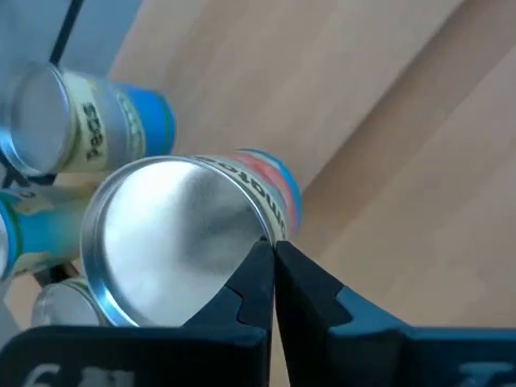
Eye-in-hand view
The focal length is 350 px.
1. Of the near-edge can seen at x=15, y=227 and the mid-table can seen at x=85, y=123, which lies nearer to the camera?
mid-table can
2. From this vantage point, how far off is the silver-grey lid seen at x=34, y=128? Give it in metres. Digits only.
0.212
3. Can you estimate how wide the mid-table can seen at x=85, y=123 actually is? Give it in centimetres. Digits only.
5.8
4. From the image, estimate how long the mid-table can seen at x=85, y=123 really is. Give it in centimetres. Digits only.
11.5
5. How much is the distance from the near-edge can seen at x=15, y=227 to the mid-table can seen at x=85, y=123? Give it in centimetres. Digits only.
9.5
